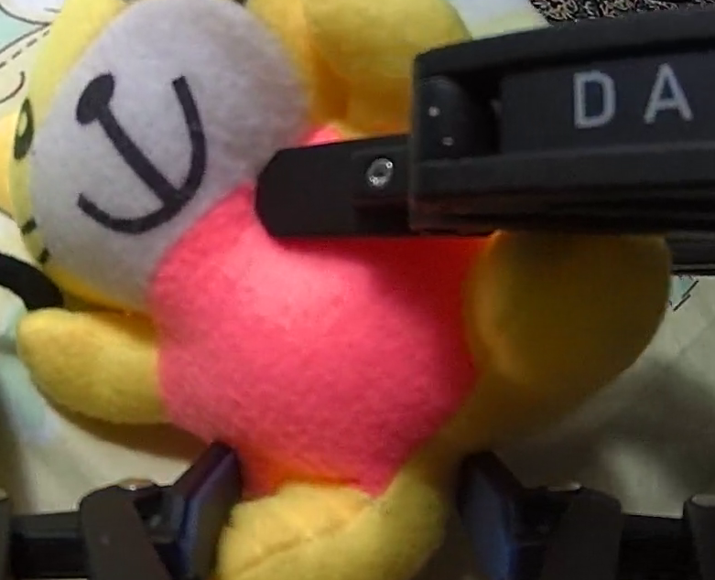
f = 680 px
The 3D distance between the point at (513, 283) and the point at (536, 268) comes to 0.005m.
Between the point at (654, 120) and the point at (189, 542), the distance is 0.091m.
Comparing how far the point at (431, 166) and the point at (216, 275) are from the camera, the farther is the point at (216, 275).
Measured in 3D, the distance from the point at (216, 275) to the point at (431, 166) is 0.071m.
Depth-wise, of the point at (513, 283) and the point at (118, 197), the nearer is the point at (513, 283).
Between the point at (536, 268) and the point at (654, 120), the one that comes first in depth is the point at (654, 120).
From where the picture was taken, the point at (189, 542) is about 0.103m away.
